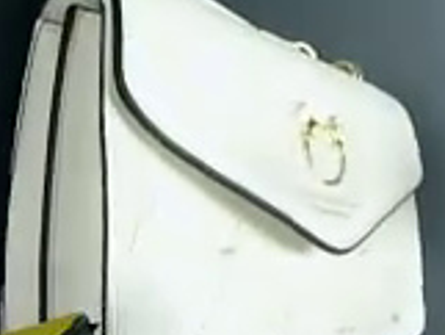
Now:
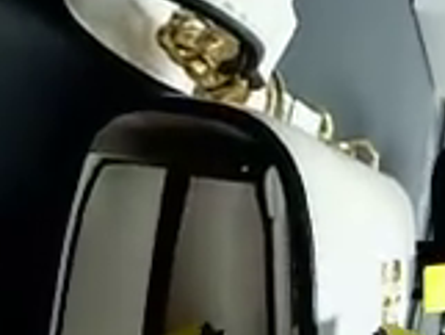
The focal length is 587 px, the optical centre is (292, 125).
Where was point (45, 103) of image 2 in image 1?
[8, 2]
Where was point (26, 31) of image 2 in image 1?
out of view
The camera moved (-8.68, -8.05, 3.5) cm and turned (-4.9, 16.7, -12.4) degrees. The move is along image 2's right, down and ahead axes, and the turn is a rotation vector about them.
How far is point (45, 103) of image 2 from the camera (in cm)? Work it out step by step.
In image 1: (8, 2)
Lens distortion: too large to triangulate
Depth ≈ 11.4 cm
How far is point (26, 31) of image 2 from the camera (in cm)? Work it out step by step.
In image 1: out of view, so can't triangulate
Depth ≈ 10.6 cm
